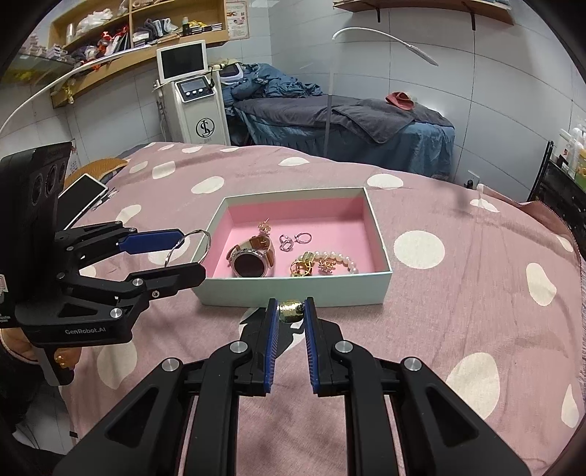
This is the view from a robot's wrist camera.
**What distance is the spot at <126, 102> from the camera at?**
approx. 113.7 cm

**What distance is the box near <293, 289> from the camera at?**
approx. 19.8 cm

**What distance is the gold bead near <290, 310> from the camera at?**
approx. 12.4 cm

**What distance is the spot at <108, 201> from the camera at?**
approx. 44.6 cm

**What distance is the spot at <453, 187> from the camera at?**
approx. 35.0 cm

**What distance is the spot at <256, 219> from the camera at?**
approx. 33.1 cm

